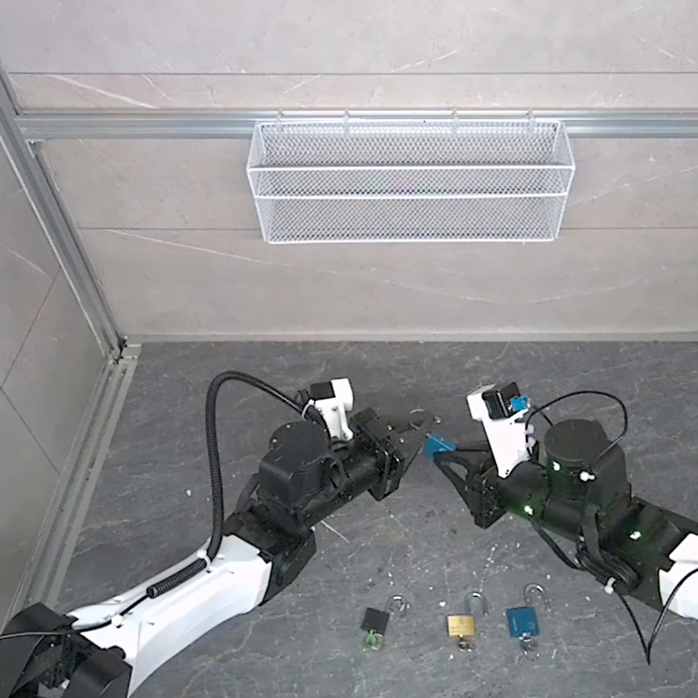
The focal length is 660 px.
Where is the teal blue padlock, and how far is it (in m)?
(522, 619), 0.894 m
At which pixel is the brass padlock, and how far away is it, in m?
(463, 623), 0.892 m
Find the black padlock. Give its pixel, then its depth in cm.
(374, 622), 88.6 cm
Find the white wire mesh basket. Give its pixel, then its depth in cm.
(302, 194), 95.6 cm
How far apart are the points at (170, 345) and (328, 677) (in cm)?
68.1
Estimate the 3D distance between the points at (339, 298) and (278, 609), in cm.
55.4
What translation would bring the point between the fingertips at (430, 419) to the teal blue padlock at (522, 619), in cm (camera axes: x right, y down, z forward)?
12.9, 27.4, 10.9
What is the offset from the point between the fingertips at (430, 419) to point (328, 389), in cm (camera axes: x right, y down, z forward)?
-12.1, -3.5, -1.0
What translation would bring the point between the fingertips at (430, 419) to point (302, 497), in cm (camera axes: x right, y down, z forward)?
-13.2, 7.2, -13.6
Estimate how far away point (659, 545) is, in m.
0.58
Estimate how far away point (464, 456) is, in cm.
71.6
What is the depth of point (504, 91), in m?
0.92
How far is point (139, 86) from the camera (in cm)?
90.6
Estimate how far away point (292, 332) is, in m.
1.26
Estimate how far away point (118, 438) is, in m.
1.10
